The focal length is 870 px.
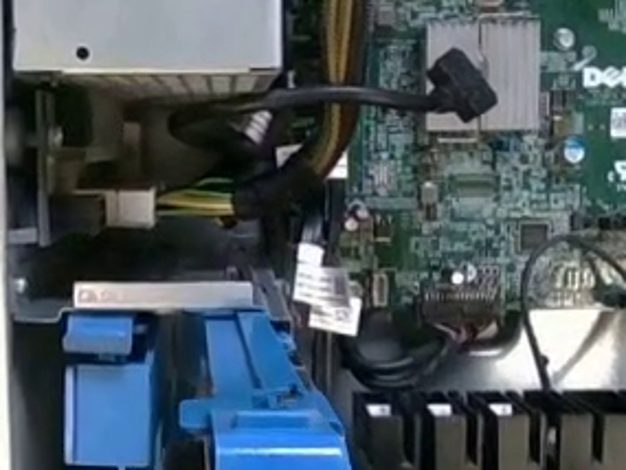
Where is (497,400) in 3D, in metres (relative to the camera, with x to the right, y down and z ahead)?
(0.063, 0.057, 0.310)

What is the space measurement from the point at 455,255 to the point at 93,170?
16.1 cm

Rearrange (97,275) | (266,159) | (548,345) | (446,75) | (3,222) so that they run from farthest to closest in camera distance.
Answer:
(548,345) → (266,159) → (446,75) → (97,275) → (3,222)

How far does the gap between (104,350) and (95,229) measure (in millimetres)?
34

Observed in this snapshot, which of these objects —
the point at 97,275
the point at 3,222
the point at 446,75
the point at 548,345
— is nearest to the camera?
the point at 3,222

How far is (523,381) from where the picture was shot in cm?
37.8

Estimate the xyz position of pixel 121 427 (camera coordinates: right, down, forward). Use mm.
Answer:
(-48, 48, 213)

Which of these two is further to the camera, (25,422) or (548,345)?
(548,345)

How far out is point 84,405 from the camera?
21.2 cm

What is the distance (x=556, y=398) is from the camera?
31.2 cm

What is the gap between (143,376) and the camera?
0.213m

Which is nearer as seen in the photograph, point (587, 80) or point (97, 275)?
point (97, 275)

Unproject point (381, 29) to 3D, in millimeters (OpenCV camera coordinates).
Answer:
(26, -81, 348)

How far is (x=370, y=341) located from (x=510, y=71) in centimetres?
12.1

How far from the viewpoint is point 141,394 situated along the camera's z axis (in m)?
0.213

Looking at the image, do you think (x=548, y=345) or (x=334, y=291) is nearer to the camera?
(x=334, y=291)

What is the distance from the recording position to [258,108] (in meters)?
0.263

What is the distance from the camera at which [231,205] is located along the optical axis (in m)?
0.281

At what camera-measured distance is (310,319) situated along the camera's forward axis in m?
0.296

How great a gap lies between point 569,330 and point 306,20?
17.3 centimetres

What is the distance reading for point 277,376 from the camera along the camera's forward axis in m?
0.165

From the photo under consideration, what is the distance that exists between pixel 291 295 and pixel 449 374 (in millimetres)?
110

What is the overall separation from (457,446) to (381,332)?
81 millimetres
